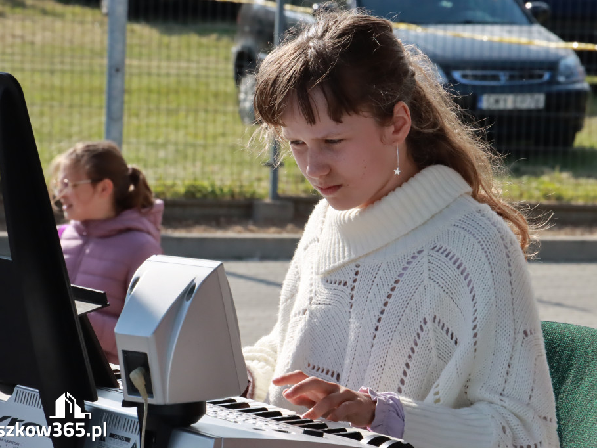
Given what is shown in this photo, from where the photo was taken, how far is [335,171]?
3.36 m

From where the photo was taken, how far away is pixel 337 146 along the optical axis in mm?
3331

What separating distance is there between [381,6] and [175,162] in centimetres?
219

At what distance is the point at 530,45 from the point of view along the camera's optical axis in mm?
15291

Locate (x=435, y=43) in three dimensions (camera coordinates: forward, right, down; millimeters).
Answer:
(15031, 1181, -1557)

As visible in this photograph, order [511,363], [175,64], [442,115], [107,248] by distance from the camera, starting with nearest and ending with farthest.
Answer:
[511,363], [442,115], [107,248], [175,64]

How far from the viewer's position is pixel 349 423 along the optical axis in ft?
9.33

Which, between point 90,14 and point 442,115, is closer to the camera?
point 442,115

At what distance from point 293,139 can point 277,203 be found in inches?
425

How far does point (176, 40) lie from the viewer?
579 inches

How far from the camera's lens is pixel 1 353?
2.20m

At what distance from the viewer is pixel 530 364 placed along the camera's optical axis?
335 cm

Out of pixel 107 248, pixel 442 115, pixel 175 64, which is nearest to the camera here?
pixel 442 115

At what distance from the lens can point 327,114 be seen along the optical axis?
3.30m

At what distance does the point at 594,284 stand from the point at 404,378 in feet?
29.4

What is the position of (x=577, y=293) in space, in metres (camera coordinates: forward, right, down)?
(11.77, 1.88, 0.47)

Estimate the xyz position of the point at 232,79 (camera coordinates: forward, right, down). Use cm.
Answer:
(1515, -57, -125)

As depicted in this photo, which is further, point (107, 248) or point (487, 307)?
point (107, 248)

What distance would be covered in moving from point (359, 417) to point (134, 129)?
12.8 m

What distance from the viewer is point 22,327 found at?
212 centimetres

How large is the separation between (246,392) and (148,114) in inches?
468

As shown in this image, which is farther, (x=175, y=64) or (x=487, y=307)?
(x=175, y=64)

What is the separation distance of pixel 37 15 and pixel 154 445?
14.8m
